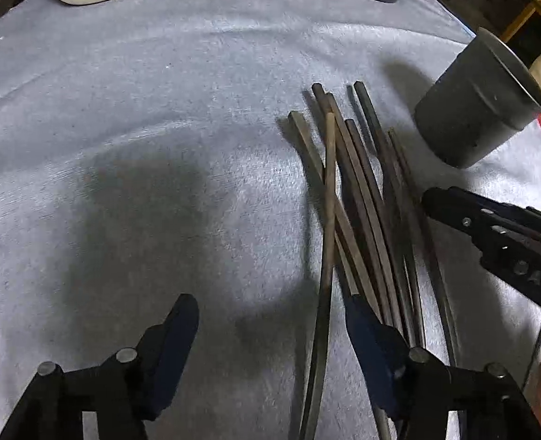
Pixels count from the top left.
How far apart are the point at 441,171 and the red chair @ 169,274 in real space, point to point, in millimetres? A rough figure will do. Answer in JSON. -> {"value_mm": null}
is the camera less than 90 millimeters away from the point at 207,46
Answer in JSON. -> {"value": false}
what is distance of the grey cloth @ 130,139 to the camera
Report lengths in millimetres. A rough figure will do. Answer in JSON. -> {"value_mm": 153}
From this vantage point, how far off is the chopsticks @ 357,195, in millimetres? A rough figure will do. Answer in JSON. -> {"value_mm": 167}
